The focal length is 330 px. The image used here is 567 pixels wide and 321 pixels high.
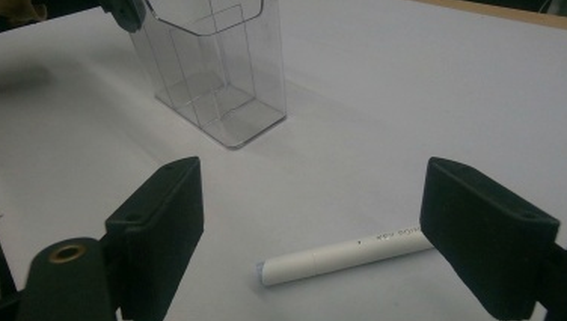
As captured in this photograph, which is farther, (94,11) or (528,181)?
(94,11)

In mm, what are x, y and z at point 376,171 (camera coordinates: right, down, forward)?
(60, 7, 216)

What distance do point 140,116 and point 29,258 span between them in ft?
0.451

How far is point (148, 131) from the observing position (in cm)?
26.3

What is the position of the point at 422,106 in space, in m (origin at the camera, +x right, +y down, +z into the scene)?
(0.112, -0.044, 0.266)

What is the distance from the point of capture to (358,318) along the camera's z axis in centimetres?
14.7

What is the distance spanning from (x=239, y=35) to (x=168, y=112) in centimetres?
11.9

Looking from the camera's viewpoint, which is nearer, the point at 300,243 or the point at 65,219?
the point at 300,243

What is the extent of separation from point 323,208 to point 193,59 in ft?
0.396

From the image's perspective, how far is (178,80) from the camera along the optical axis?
0.760ft

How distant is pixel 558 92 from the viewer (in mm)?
269

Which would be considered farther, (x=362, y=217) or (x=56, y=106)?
(x=56, y=106)

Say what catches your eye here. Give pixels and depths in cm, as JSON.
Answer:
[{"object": "holder", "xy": [211, 59], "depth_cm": 19.1}, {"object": "marker", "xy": [341, 258], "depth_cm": 15.9}]

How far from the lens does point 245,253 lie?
0.175 meters

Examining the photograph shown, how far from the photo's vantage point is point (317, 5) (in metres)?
0.466

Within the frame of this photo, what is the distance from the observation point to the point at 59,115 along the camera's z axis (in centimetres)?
28.9

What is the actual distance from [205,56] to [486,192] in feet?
0.524

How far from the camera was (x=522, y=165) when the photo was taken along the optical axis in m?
0.212
